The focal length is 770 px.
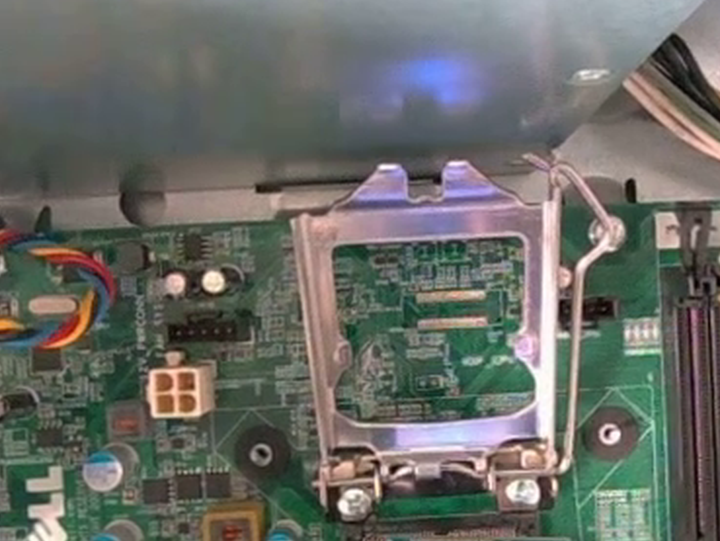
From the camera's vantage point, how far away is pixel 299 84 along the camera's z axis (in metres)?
0.10

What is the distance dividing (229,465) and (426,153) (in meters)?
0.08

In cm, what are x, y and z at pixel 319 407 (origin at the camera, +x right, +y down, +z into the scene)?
(-0.8, 2.7, 15.2)

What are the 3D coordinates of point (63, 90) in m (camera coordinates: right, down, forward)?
(-0.036, -0.022, 0.099)

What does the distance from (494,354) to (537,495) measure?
32mm

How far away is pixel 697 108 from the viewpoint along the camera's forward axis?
0.496 ft

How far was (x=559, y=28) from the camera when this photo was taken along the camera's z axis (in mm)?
80

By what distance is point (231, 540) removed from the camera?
0.525ft

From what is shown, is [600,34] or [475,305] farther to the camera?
[475,305]

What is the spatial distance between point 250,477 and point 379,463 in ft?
0.09

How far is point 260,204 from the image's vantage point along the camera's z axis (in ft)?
0.58

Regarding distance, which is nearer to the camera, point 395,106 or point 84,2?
point 84,2

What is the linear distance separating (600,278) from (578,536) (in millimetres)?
57

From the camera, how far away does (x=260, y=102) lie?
0.350ft

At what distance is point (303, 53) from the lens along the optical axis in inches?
3.41

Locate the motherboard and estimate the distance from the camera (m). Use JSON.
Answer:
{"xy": [201, 430], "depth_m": 0.168}

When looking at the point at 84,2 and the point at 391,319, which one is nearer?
the point at 84,2

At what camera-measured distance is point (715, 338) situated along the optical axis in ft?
0.52
